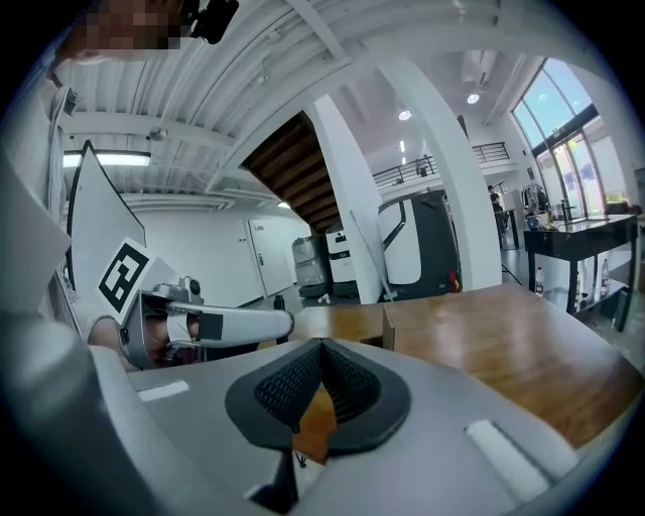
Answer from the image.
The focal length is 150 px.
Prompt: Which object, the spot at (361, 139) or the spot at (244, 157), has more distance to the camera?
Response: spot at (361, 139)

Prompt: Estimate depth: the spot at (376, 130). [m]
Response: 4.45

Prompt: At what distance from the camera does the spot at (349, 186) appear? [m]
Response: 1.35

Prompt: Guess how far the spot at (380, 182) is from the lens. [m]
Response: 6.02

